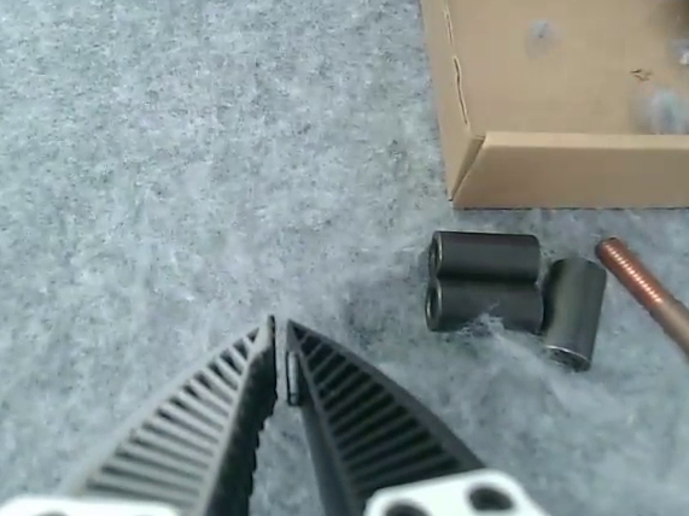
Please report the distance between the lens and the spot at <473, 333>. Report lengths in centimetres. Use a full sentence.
From the lens, the spot at <473, 333> is about 17.9cm away.
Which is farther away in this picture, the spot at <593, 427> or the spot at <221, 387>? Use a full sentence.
For the spot at <593, 427> versus the spot at <221, 387>, the deeper object is the spot at <593, 427>.
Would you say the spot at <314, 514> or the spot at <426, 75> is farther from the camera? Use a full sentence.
Comparing how far the spot at <314, 514> and the spot at <426, 75> are from the camera, the farther is the spot at <426, 75>.
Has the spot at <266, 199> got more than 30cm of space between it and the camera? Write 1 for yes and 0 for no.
0
